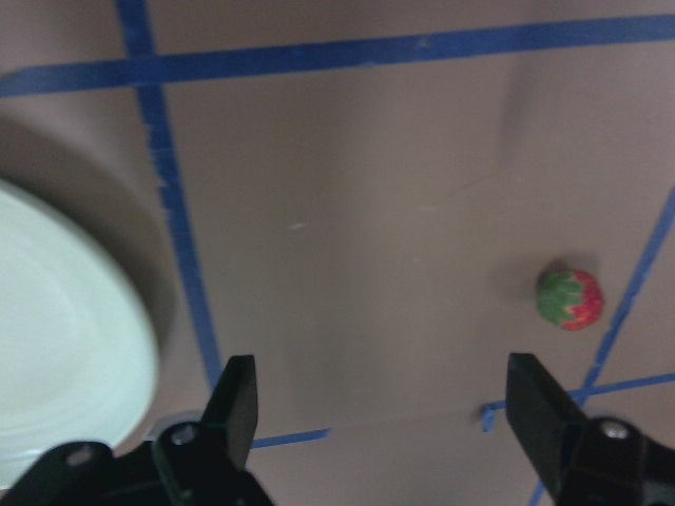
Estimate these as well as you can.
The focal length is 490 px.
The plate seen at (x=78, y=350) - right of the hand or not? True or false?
False
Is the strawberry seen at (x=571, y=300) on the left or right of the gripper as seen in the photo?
Right
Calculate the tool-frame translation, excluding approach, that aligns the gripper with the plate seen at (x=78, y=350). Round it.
Left 6 in / down 1 in
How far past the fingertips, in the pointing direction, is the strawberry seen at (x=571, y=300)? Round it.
Roughly 3 in
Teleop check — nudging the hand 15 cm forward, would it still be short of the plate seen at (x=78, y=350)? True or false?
False
